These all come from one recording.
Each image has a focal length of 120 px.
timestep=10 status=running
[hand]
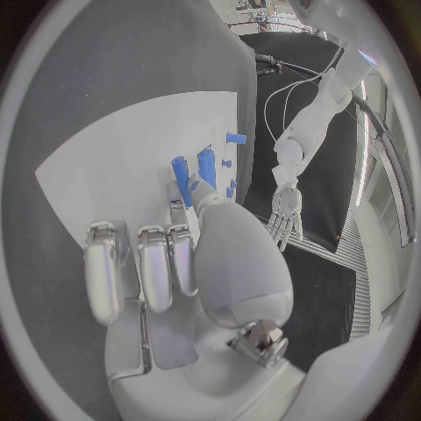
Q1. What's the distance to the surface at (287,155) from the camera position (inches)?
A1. approximately 10.7 in

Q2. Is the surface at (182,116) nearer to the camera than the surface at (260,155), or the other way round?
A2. the surface at (182,116)

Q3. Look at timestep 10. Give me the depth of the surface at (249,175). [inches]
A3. approximately 26.5 in

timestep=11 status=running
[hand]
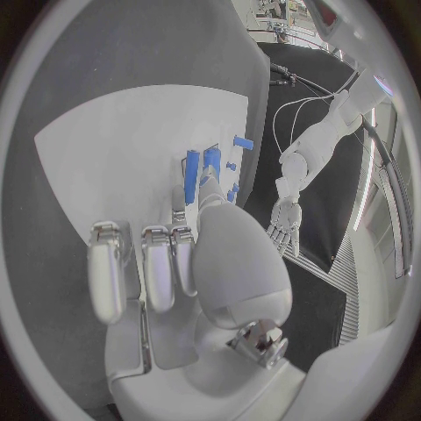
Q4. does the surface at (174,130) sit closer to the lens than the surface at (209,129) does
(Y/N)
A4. Y

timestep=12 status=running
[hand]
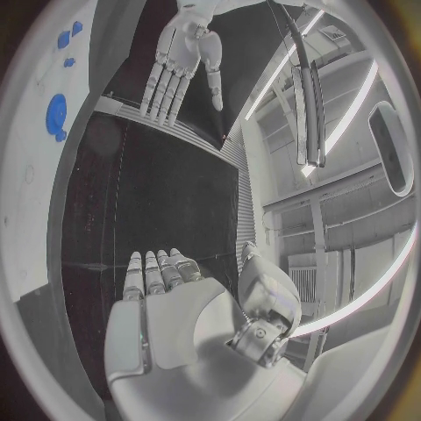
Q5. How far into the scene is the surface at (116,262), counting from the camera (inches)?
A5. approximately 22.6 in

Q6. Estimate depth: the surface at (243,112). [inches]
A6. approximately 81.5 in

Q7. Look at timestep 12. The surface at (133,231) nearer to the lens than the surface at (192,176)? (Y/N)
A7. Y

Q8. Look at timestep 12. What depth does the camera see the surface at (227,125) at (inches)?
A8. approximately 41.4 in

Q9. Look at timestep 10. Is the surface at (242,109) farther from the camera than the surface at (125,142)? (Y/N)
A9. Y

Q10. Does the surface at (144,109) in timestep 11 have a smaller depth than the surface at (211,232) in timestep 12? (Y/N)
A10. Y

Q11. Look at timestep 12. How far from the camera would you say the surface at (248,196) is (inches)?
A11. approximately 62.7 in

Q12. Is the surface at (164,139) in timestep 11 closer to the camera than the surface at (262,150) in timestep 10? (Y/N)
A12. Y

